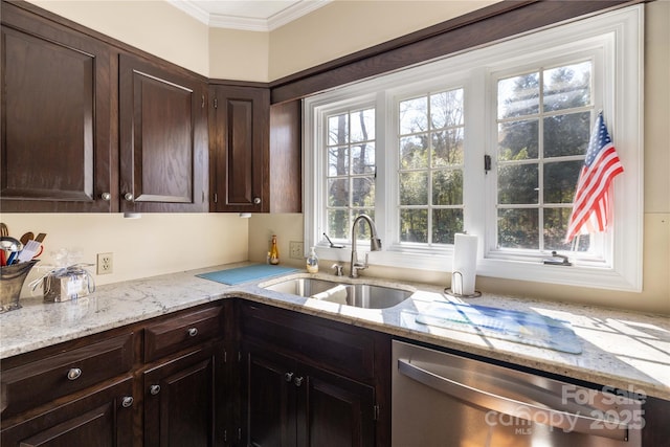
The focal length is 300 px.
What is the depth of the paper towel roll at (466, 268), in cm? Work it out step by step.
Edges: (466, 233), (462, 296)
True span ≈ 29.5 cm
Span in the image = √((466 − 462)² + (296 − 233)²) = 63 px
Distance = focal length × true span / span in the image = 300 × 29.5 / 63 = 140.5 cm
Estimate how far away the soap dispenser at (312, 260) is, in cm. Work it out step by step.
Edges: (312, 246), (312, 273)
True span ≈ 17.7 cm
Span in the image = 273 − 246 = 27 px
Distance = focal length × true span / span in the image = 300 × 17.7 / 27 = 196.7 cm
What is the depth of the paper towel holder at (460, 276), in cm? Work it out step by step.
Edges: (443, 292), (481, 292)
True span ≈ 17.6 cm
Span in the image = 481 − 443 = 38 px
Distance = focal length × true span / span in the image = 300 × 17.6 / 38 = 138.9 cm
